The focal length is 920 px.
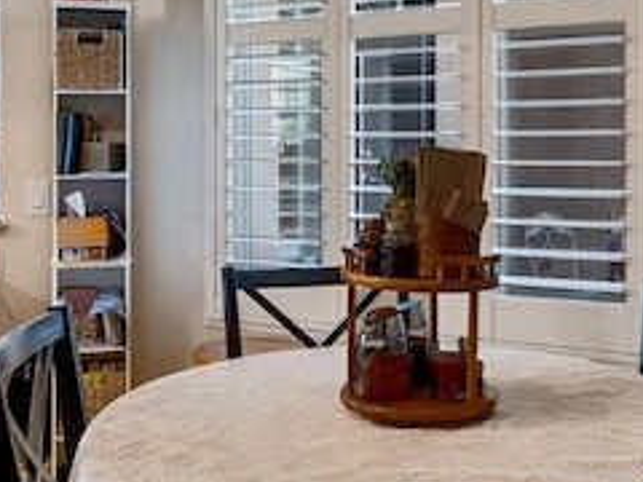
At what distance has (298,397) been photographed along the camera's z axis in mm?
1653

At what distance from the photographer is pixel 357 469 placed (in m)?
1.28

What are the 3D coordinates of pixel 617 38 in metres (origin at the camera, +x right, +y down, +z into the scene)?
(0.82, -0.56, 2.47)

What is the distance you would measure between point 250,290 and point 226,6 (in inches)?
48.0

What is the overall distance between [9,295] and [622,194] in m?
2.09

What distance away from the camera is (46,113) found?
10.8 ft

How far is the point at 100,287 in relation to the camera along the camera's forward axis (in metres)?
3.24

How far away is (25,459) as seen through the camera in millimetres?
1471

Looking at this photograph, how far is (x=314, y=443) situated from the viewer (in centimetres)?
140

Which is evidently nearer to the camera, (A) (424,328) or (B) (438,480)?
(B) (438,480)

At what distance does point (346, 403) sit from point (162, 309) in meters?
1.92

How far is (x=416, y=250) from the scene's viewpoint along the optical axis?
1504 millimetres

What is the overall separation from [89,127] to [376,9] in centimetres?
109

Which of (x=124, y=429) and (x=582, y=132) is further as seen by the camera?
(x=582, y=132)

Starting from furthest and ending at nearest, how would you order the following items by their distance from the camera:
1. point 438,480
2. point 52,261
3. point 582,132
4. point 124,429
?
point 52,261, point 582,132, point 124,429, point 438,480

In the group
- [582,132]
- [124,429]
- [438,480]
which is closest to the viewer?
[438,480]

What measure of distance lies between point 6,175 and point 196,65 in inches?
30.0

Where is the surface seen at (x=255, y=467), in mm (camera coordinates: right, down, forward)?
(-87, 308, 1298)

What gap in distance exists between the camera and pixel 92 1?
3.13 m

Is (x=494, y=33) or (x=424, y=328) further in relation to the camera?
(x=494, y=33)

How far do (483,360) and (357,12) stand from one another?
4.63 ft

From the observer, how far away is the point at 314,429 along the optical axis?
1467 mm

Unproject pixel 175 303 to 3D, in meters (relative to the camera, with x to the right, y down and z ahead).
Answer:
(-0.51, 0.22, 3.36)
